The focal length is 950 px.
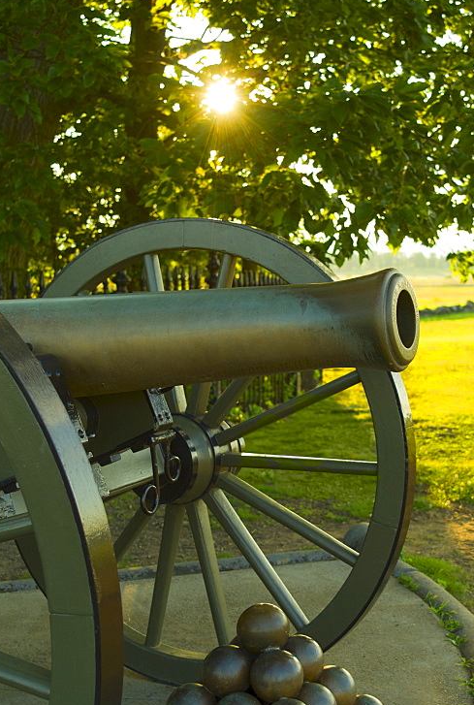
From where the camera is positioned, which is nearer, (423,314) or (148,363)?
(148,363)

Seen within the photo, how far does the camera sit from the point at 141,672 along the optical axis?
3.64 metres

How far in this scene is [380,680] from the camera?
3.56 metres

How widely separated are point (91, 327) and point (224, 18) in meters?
5.68

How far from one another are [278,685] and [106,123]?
5.50 m

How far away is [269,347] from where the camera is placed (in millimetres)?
2196

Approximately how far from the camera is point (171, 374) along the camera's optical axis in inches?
93.8

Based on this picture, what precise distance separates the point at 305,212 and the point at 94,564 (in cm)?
470

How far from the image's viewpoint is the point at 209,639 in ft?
13.1

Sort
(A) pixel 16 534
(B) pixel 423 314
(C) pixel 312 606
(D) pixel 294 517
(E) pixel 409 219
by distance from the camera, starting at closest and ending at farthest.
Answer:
(A) pixel 16 534 < (D) pixel 294 517 < (C) pixel 312 606 < (E) pixel 409 219 < (B) pixel 423 314

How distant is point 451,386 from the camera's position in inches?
556

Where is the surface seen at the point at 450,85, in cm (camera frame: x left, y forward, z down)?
(-163, 721, -204)

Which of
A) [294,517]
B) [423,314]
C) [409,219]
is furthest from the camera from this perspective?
[423,314]

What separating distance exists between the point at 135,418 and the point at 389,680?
58.0 inches

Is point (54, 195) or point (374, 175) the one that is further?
point (54, 195)

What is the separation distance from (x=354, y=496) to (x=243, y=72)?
331cm

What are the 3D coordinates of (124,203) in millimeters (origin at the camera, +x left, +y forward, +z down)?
(1091, 9222, -1449)

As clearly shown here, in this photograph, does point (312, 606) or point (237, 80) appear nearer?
point (312, 606)

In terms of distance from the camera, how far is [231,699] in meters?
2.55

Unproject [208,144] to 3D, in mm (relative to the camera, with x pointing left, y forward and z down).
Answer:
(194, 6546, -1439)

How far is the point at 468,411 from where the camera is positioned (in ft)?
38.1

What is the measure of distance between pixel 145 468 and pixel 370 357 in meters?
1.24

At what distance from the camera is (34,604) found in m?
4.47
